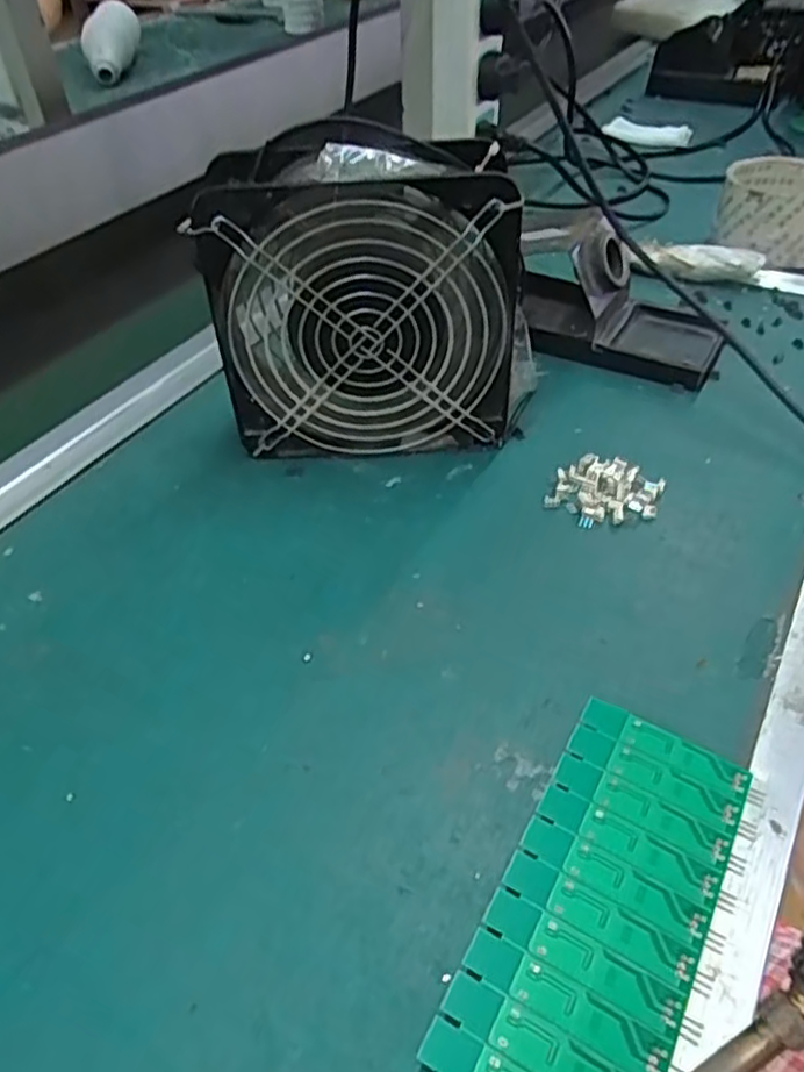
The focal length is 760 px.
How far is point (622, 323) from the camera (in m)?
0.450
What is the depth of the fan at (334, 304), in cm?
39.8
